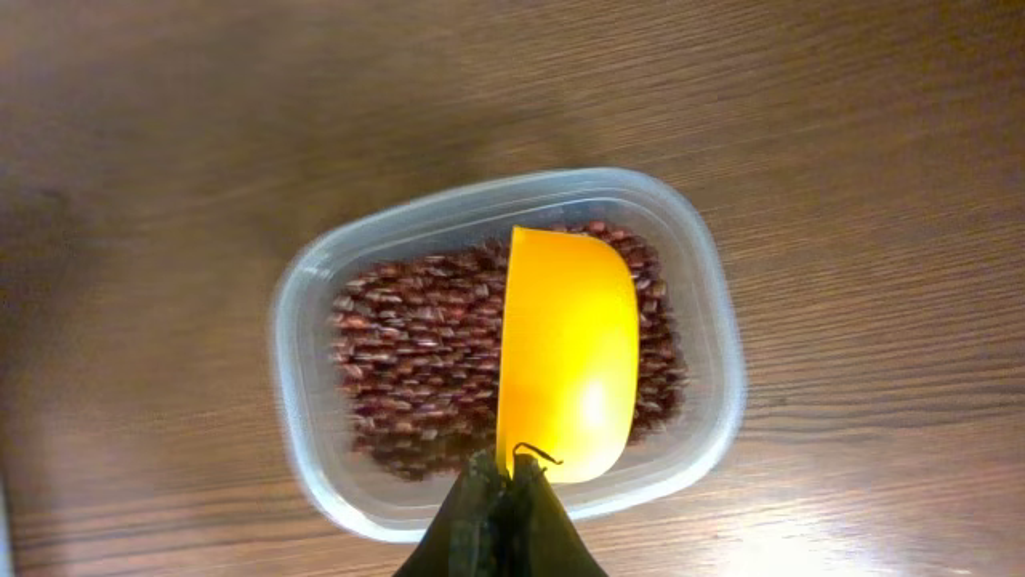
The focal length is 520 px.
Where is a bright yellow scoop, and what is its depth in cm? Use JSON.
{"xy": [567, 382], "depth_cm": 10.5}
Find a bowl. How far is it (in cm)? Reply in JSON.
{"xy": [378, 505], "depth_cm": 18.7}
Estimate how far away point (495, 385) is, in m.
0.213
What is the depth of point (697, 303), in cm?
18.4
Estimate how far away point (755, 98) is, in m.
0.253
